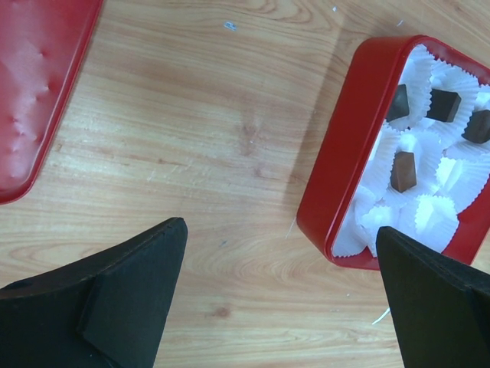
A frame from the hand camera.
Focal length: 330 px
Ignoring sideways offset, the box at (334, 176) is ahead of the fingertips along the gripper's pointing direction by 4in.
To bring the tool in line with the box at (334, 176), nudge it right.
